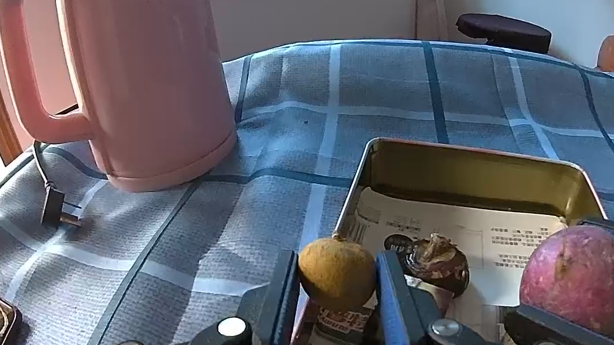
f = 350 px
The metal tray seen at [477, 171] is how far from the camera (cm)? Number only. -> 21.7
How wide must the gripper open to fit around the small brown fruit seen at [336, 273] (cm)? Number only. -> 2.4
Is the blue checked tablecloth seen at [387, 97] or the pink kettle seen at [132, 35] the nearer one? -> pink kettle
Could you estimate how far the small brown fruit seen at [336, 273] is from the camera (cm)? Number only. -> 10.5
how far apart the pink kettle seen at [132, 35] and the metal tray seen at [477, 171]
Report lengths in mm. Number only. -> 258
